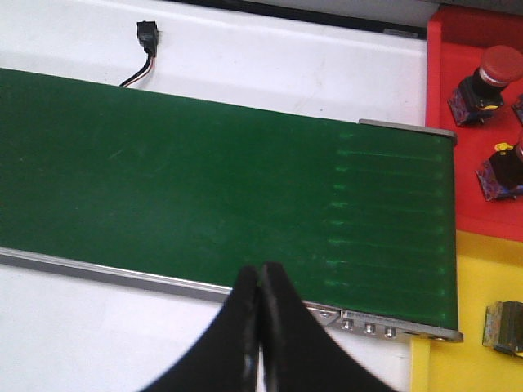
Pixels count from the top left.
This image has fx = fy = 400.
Q: How far across, left or right, is the yellow tray seen at (x=489, y=260) from the jaws? No need to be exact.
A: I'd say 8 in to the right.
Q: How far off are the gripper fingertips from the red-capped button? No need to be exact.
A: I estimate 13 in.
Q: From where this photo was taken, how far away is the red tray seen at (x=462, y=32)? No need to be exact.
A: Its depth is about 17 in.
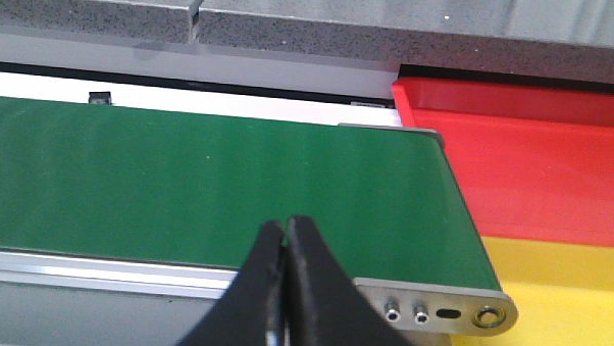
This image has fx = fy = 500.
Q: How far across, left or right, is the yellow tray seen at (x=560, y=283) from the jaws? No need to be exact.
A: I'd say 7 in to the right.
Q: From where this photo was taken, how far away is the yellow tray? No need to be exact.
A: Its depth is about 13 in.
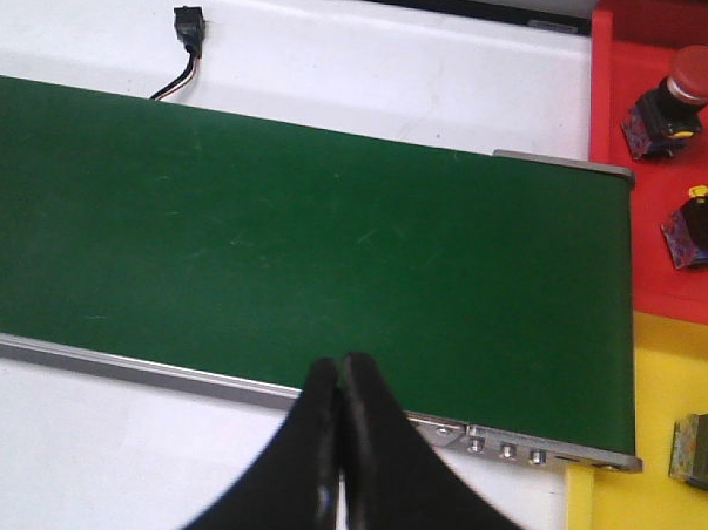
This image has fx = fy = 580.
Q: How far across, left or right, is the red-capped button from the jaws? No need to be exact.
A: I'd say 8 in to the right.
Q: From where this photo was taken, how far away is the red tray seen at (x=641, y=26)? No need to be exact.
A: Its depth is about 17 in.
